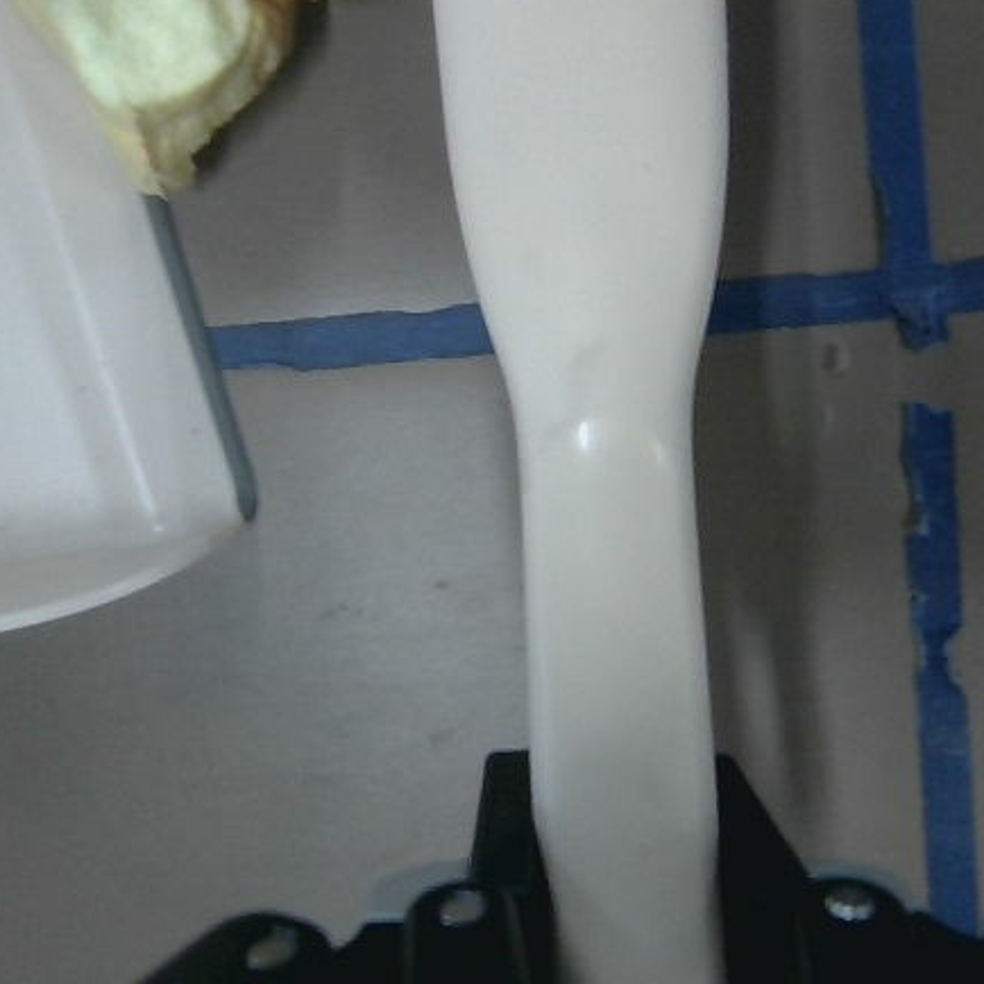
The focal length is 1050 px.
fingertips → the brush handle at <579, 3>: 4.6 inches
